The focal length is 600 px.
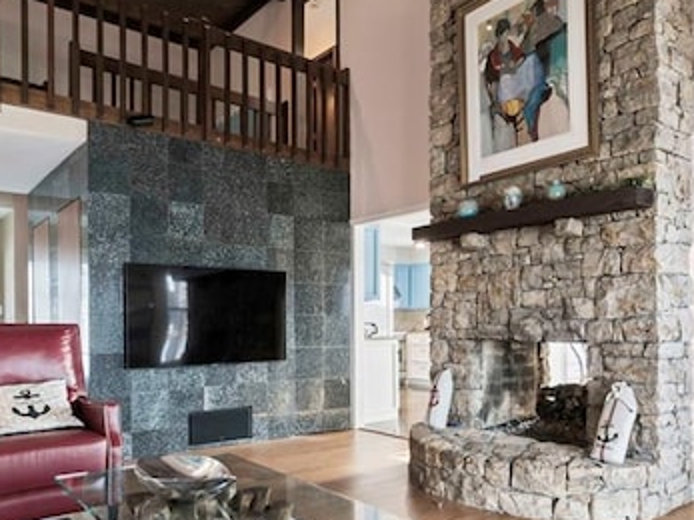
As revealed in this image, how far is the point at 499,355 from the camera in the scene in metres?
4.44

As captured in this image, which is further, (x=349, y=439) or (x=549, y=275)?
(x=349, y=439)

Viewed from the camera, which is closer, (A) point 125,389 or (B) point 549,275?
(B) point 549,275

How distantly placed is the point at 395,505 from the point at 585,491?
104 cm

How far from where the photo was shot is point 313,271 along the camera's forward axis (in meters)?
5.74

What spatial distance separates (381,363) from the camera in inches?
243

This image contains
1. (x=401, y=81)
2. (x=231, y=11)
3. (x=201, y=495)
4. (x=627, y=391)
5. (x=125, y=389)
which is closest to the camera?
(x=201, y=495)

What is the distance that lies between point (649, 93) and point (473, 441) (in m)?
2.23

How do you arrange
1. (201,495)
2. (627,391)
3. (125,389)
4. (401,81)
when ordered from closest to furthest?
1. (201,495)
2. (627,391)
3. (125,389)
4. (401,81)

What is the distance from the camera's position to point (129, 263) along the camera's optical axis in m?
4.65

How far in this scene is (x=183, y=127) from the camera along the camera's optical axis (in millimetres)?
5034

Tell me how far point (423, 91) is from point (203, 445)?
11.8 ft

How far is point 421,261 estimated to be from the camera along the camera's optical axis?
964 cm

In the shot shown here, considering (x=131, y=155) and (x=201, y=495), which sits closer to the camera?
(x=201, y=495)

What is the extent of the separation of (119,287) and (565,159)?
3.33 m

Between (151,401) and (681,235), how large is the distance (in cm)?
390

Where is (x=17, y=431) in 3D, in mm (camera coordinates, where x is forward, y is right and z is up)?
(3056, -1735, -907)

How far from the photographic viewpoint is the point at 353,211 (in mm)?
6019

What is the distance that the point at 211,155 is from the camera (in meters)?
5.18

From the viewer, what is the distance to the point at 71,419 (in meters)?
3.24

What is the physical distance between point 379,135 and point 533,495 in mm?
3732

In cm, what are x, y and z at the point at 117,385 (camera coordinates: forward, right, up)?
(453, -178, -98)

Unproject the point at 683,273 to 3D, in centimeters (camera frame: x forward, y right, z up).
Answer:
(347, 196, -9)
